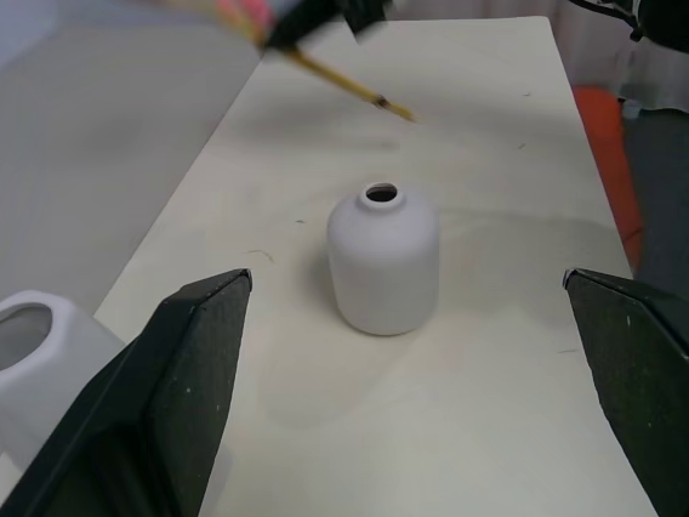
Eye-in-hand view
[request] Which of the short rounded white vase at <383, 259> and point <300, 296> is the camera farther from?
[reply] Point <300, 296>.
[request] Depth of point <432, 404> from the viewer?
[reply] 269 mm.
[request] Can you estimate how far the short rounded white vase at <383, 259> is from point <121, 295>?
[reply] 208 mm.
